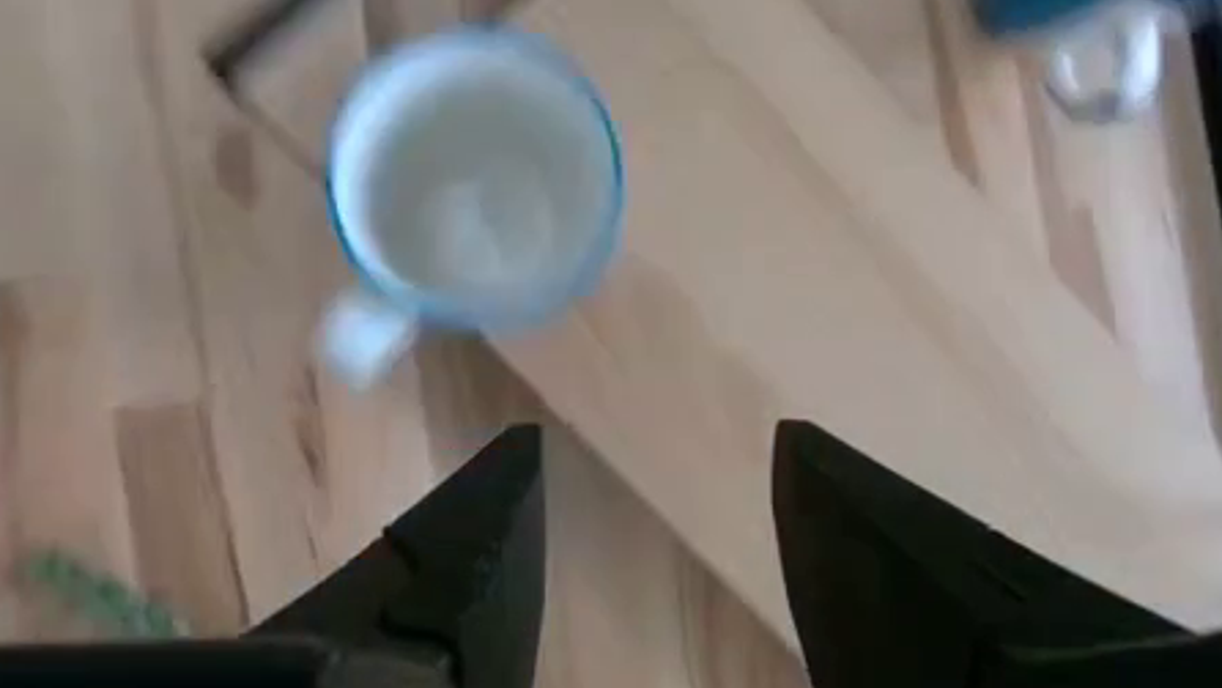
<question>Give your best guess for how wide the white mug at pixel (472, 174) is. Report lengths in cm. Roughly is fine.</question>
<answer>8 centimeters</answer>
